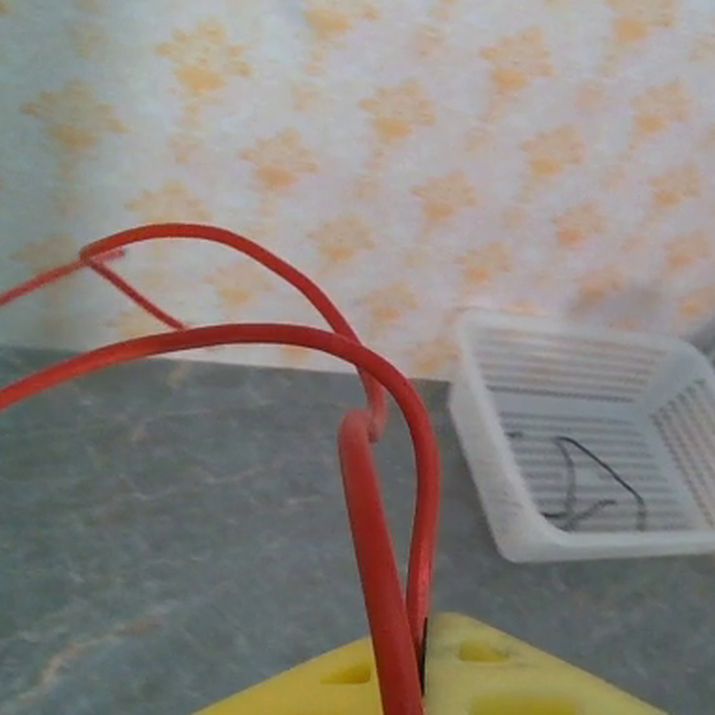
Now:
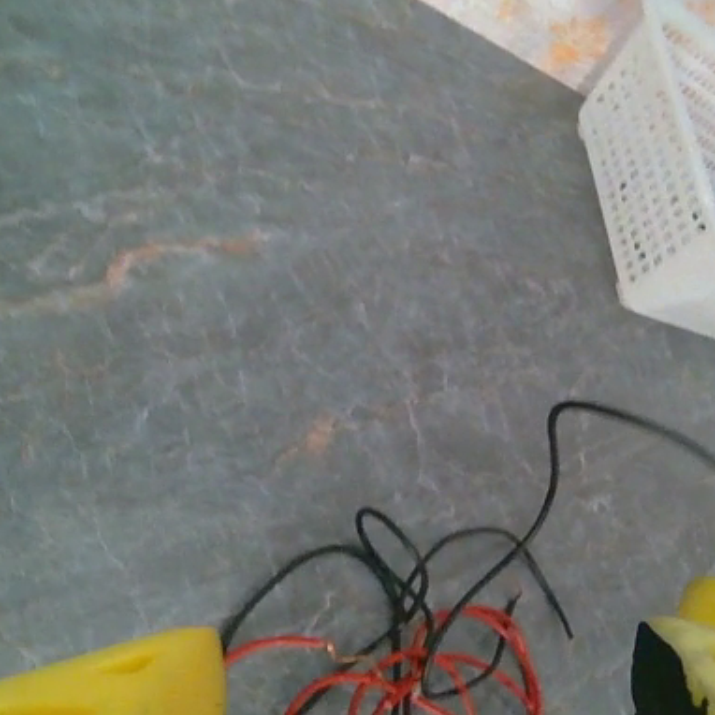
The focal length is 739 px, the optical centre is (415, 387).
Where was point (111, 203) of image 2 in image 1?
[44, 624]
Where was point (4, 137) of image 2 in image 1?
out of view
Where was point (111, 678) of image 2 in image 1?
on the gripper
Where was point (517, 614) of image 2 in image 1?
out of view
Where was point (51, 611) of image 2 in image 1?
out of view
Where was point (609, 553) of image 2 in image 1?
out of view
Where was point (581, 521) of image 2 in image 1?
out of view
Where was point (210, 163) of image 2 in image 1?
[118, 569]
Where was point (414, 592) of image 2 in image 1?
out of view
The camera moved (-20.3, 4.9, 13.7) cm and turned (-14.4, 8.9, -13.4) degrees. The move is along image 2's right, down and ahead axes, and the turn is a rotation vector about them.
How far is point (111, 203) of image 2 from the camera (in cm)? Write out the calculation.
In image 1: (44, 624)
Lens distortion: small
With the camera's turn undone = (44, 624) rotated by (14.4, -8.9, 13.4) degrees = (-124, 335)
Parallax in x = -124 - 111 = -235 px
Pixels from centre = -124 - 415 = -539 px
Depth = (focal length * move right - pixels from centre * move ahead) / parallax = (739 * (-20.3) - (-539) * 13.7) / (-235) = (-15001.7 - (-7384.3)) / (-235) = -7617.4 / (-235) = 32.4 cm
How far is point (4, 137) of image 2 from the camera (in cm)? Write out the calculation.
In image 1: out of view, so can't triangulate
Estimated depth ~ 29.7 cm
